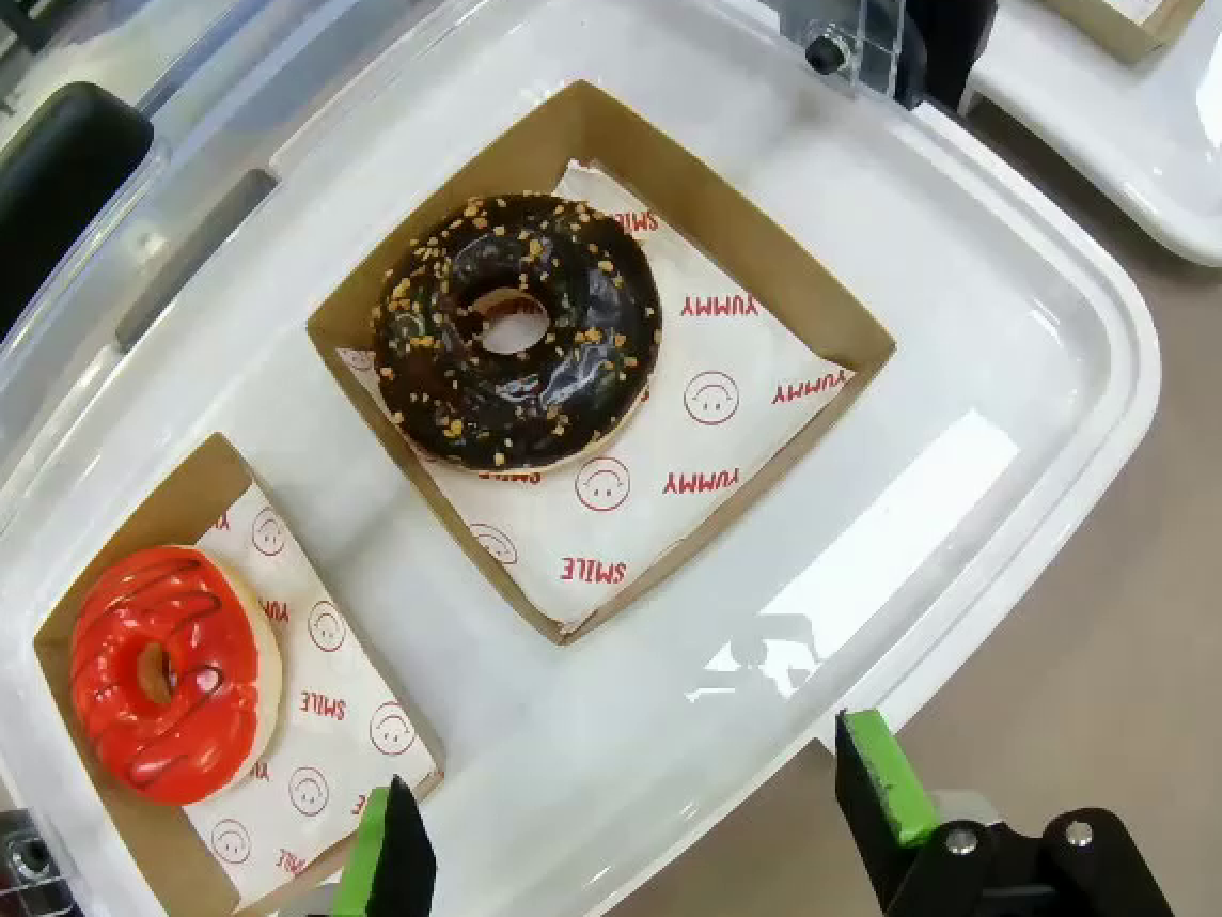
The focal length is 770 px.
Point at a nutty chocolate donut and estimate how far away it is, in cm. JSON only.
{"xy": [477, 407], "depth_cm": 23.3}
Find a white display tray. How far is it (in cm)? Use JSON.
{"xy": [601, 749], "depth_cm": 23.5}
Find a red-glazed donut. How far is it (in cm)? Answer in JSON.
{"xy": [174, 599], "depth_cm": 24.5}
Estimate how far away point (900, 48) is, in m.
0.195
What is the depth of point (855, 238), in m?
0.233
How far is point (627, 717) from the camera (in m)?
0.235
